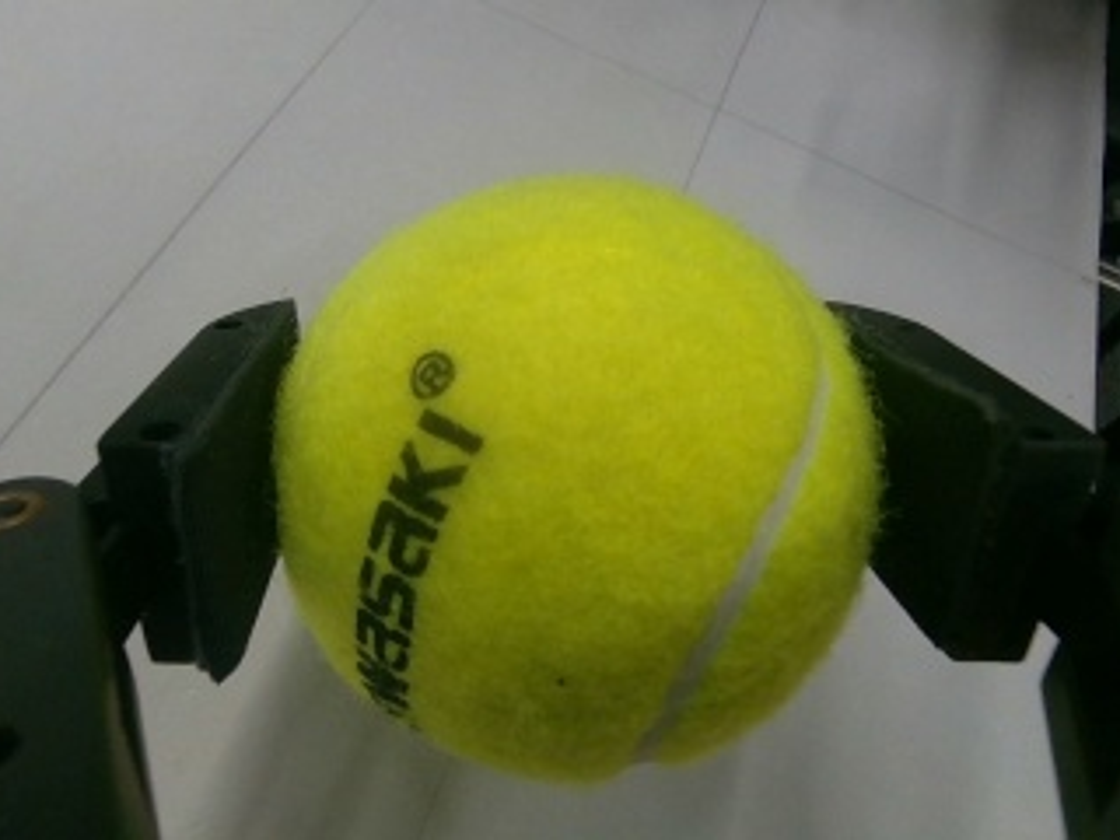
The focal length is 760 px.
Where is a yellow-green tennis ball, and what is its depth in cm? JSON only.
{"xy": [575, 439], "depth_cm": 6.9}
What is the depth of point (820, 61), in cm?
21.6
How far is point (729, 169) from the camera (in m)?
0.19
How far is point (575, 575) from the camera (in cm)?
6.9
